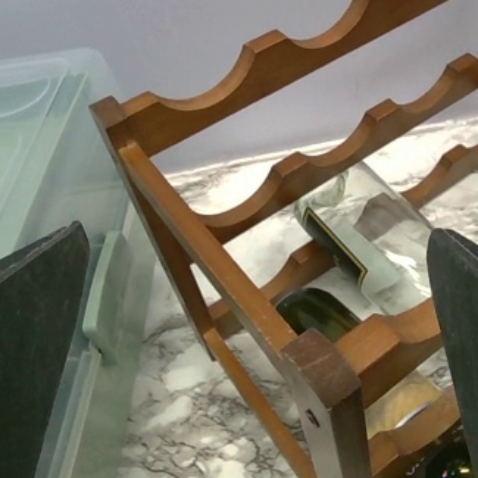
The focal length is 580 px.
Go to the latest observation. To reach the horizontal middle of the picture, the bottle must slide left.
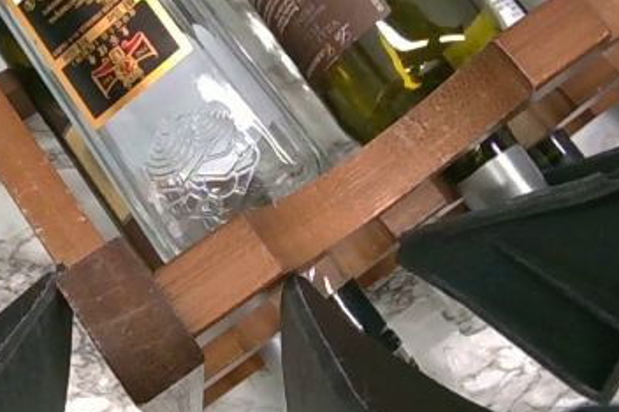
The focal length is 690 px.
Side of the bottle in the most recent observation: left.
